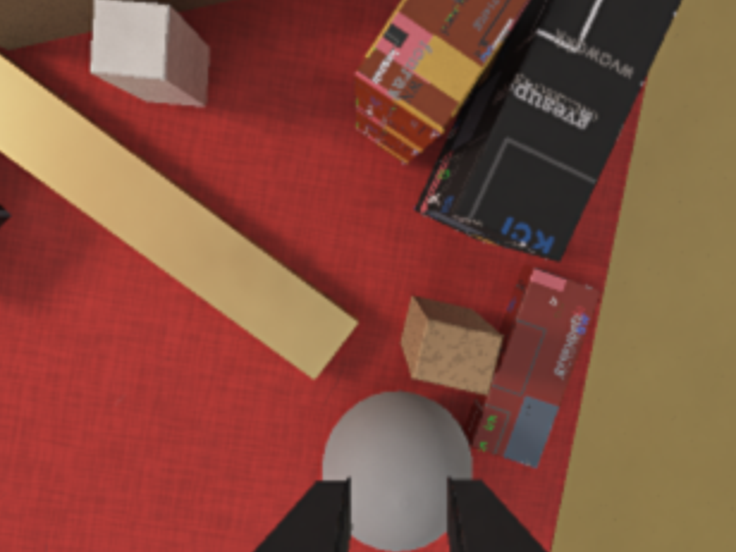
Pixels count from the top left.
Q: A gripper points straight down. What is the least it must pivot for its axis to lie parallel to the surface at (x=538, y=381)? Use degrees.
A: 90
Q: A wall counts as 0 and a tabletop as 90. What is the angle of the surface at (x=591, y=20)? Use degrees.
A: 90
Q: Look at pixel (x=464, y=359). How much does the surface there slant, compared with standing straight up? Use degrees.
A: 90
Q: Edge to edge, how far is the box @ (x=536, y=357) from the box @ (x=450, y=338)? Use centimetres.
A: 1.4
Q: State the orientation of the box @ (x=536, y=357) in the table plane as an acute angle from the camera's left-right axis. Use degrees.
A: 70
